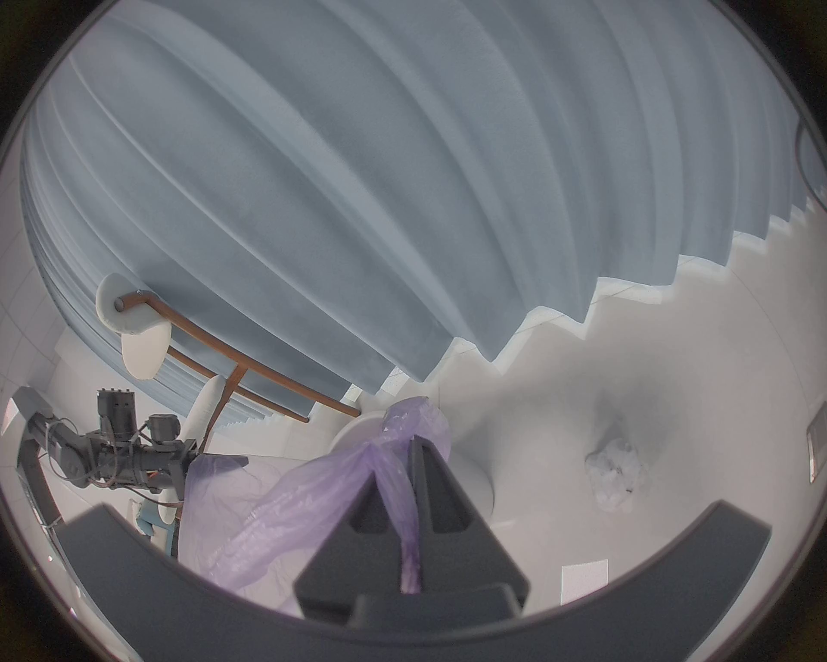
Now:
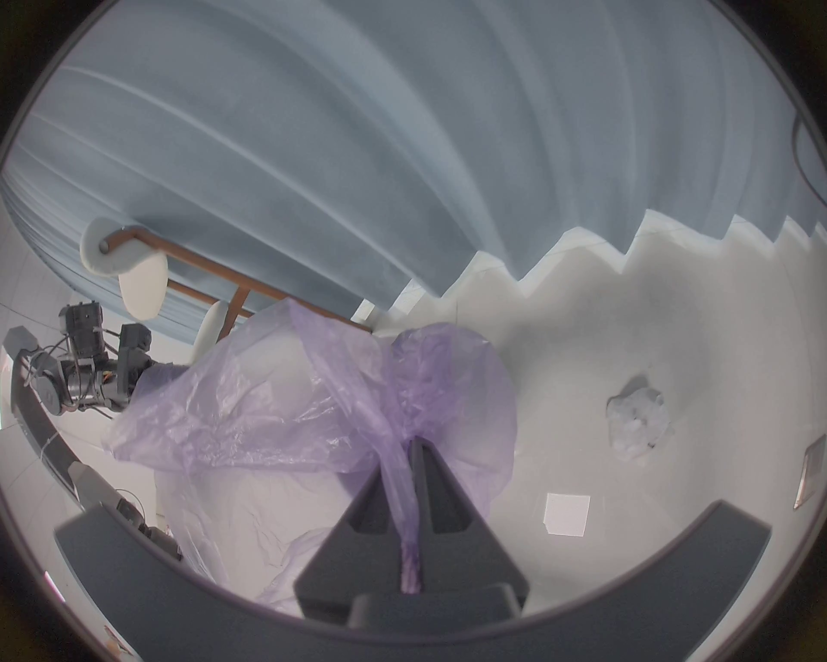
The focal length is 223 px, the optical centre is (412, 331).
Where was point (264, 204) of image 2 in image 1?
[267, 295]
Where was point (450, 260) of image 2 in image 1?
[430, 346]
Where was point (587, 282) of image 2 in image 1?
[553, 353]
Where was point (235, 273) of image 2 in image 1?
[234, 351]
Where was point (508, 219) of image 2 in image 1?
[473, 311]
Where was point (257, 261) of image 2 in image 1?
[255, 343]
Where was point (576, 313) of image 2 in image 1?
[546, 382]
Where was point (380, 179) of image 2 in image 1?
[366, 281]
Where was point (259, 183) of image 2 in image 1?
[264, 276]
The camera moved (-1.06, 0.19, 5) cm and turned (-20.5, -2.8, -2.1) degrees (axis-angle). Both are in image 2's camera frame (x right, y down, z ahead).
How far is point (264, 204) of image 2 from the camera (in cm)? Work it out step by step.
Match in image 1: (267, 295)
Lens distortion: too large to triangulate
Depth ≈ 33.4 cm
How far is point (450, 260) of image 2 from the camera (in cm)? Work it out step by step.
Match in image 1: (430, 346)
Lens distortion: small
Corrected for the turn = (430, 346) rotated by (20.5, 2.8, 2.1) degrees = (443, 265)
Disparity in x = 443 − 450 = -7 px, too small to triangulate
Depth ≈ 45.8 cm
